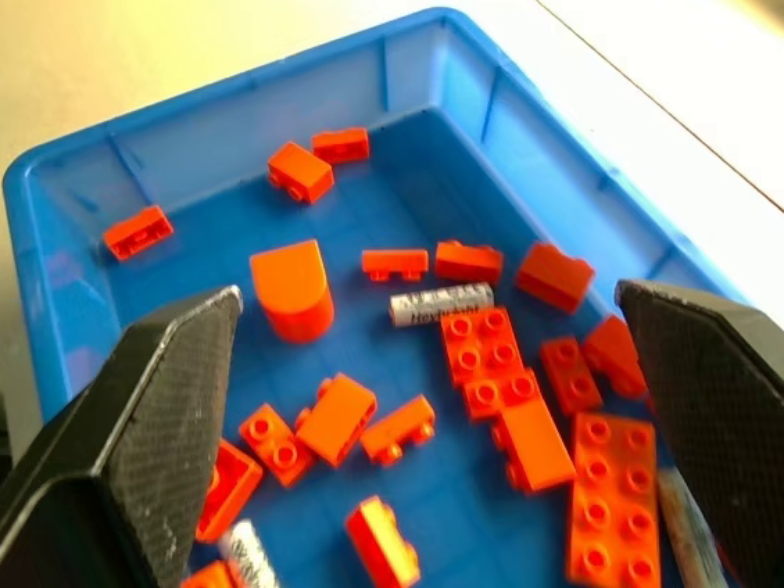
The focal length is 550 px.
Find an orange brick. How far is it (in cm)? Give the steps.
Pixel: (265, 431)
Opposite edges: (251, 416), (301, 475)
Size in the image = sqrt((301 - 251)^2 + (475 - 416)^2) = 77 px
True size ≈ 3.0 cm
Distance from the camera = focal length * true size / size in the image = 550 * 3.0 / 77 = 21.4 cm
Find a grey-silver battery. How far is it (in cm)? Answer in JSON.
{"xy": [240, 547], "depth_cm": 19.0}
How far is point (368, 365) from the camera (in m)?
0.240
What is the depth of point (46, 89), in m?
0.359
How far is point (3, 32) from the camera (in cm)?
39.6
